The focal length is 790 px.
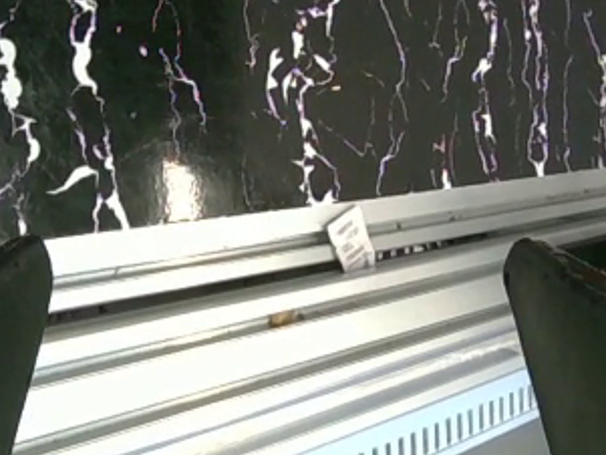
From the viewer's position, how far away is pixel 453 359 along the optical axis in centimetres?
51.5

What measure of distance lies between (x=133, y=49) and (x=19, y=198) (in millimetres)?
86

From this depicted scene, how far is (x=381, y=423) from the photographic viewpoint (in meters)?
0.47

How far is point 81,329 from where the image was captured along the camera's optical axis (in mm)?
352

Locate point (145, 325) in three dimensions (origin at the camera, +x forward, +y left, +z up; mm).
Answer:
(368, 73, -45)

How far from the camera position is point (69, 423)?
34.8 centimetres

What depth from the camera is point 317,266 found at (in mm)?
448

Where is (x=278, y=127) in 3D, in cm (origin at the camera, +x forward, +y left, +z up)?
(41.2, 1.3, 5.3)

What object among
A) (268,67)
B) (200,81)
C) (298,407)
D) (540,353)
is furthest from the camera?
(298,407)

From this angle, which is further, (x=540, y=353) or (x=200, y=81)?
(x=200, y=81)

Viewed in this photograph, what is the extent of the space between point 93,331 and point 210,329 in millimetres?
64

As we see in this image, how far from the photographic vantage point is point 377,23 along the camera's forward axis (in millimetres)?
454

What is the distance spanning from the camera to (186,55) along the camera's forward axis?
372mm

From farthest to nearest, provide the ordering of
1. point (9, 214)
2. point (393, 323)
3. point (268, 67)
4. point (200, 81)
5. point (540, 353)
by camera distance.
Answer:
1. point (393, 323)
2. point (268, 67)
3. point (200, 81)
4. point (9, 214)
5. point (540, 353)

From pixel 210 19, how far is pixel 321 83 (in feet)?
0.26

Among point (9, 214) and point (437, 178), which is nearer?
point (9, 214)

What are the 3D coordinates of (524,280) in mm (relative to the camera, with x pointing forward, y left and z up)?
(149, -41, -10)

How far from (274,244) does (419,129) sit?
0.422ft

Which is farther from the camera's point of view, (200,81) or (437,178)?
(437,178)

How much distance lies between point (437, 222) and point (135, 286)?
0.22 metres

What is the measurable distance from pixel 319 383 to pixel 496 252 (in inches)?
6.81

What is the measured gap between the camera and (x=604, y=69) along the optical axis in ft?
2.04

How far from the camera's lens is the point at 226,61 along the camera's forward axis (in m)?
0.39
